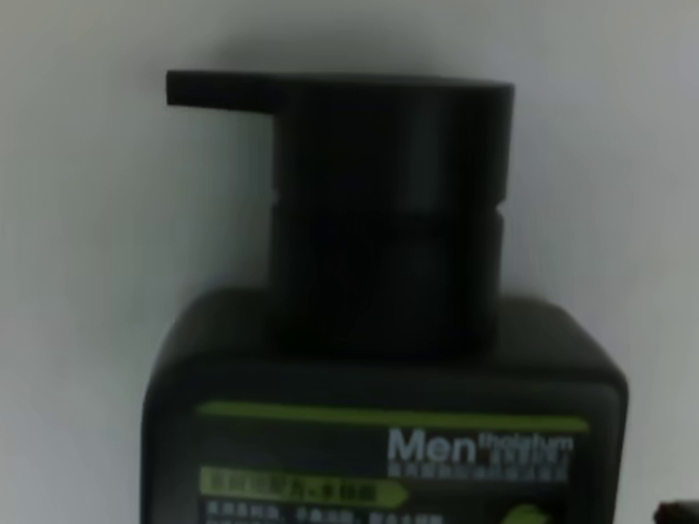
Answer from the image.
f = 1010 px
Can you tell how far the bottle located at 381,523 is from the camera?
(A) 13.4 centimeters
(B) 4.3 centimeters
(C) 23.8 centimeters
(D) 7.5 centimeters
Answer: A
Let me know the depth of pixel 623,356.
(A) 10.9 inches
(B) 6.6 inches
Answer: B
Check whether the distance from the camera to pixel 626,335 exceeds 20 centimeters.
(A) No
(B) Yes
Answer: A
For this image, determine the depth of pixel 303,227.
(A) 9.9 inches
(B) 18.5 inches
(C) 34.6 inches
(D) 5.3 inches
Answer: D
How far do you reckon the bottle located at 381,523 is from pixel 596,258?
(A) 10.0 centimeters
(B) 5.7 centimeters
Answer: B
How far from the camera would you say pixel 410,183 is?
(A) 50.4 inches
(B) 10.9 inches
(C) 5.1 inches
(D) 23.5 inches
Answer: C
